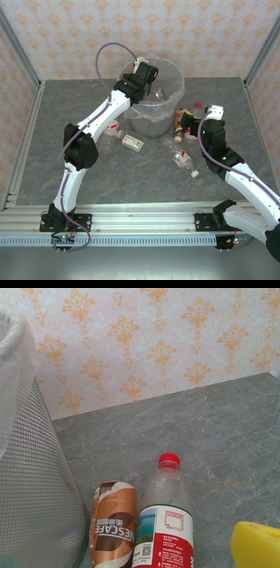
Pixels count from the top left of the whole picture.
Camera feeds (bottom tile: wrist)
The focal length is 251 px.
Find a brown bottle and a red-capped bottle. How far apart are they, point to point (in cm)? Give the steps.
Brown bottle: pixel (114, 533), depth ≈ 29.3 cm
Red-capped bottle: pixel (165, 538), depth ≈ 26.9 cm
Offset in the image plane ≈ 5.5 cm
Depth offset = 29.3 − 26.9 = 2.4 cm
Straight-line distance = √(offset in the image plane² + depth offset²) = √(5.5² + 2.4²) = 6.0 cm
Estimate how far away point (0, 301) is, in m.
0.43
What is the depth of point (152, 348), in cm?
50.1
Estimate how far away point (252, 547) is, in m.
0.08
